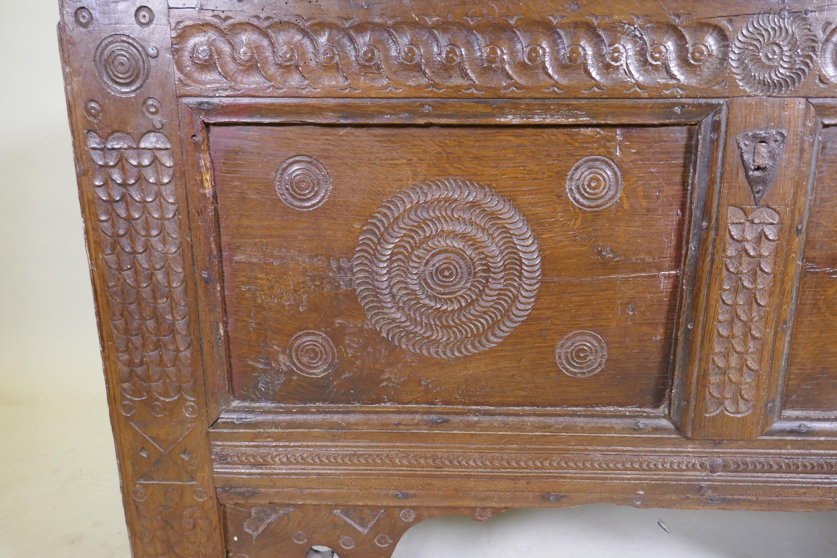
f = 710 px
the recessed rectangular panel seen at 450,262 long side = 375 mm.
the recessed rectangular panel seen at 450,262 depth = 585 mm.
